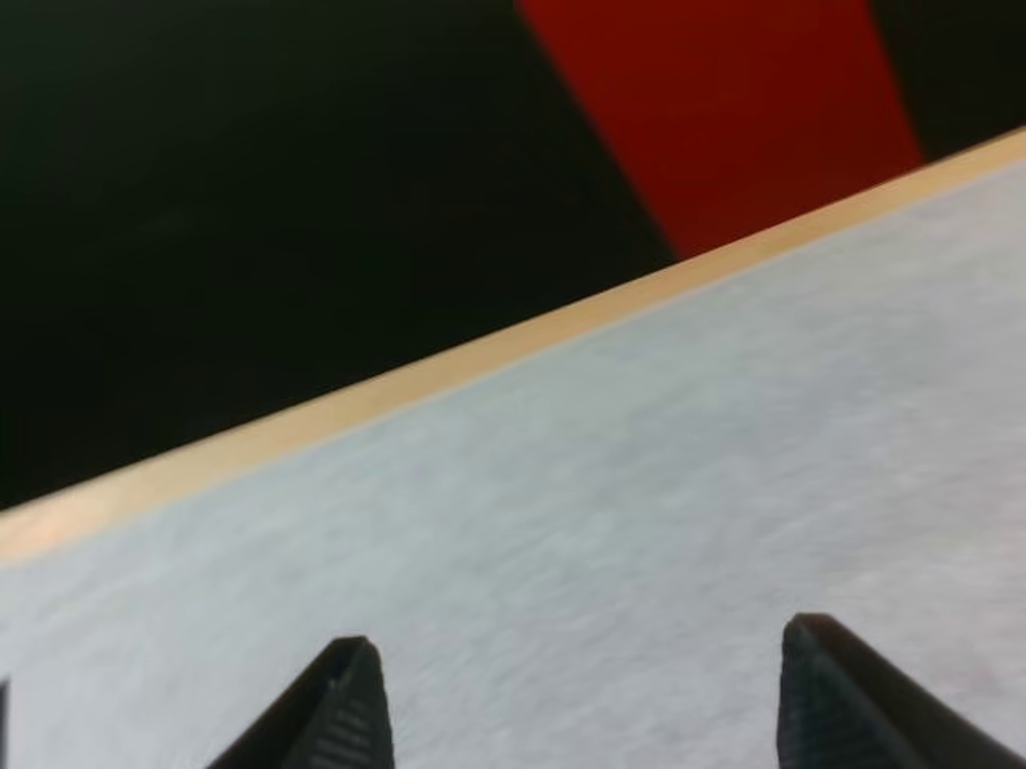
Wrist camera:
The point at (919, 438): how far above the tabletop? 0.0 centimetres
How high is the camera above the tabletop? 43.2 centimetres
